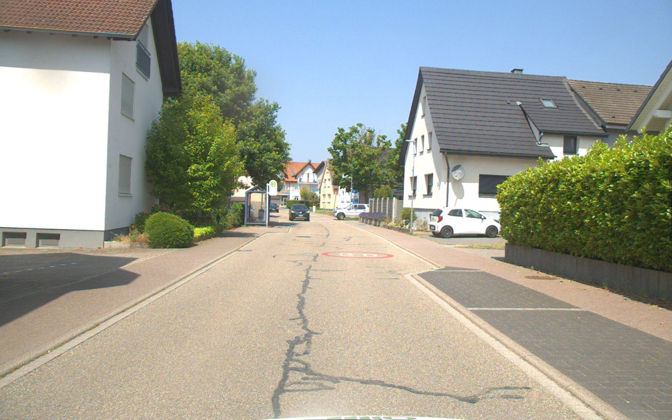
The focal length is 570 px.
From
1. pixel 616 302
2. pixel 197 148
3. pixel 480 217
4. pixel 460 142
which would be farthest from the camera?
pixel 460 142

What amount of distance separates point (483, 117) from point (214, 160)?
16776mm

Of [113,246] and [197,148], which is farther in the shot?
[197,148]

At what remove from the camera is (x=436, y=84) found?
34.5 metres

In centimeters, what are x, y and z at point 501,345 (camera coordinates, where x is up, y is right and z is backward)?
(-153, 184, -652)

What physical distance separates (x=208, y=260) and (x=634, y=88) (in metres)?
32.6

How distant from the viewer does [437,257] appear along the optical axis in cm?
1783

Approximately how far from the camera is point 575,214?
39.9 feet

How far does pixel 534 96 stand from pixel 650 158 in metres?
27.5

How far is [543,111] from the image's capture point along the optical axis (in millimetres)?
33825

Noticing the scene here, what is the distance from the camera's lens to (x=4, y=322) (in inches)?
270

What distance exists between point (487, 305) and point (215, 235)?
17.9 meters

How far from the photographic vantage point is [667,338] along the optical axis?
6.78m

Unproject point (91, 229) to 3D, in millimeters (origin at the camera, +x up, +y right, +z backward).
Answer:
(-707, -7982, -18017)

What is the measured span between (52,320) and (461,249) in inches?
653

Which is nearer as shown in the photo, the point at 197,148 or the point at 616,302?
the point at 616,302

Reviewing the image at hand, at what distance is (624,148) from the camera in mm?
11088

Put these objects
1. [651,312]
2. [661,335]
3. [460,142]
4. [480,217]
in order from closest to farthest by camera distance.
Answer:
1. [661,335]
2. [651,312]
3. [480,217]
4. [460,142]

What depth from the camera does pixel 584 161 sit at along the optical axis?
12144 millimetres

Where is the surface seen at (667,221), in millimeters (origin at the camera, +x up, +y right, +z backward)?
(-217, 5130, -8897)

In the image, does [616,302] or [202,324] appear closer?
[202,324]

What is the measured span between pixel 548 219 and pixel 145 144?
16.6 metres

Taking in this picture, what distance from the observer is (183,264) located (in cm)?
1410
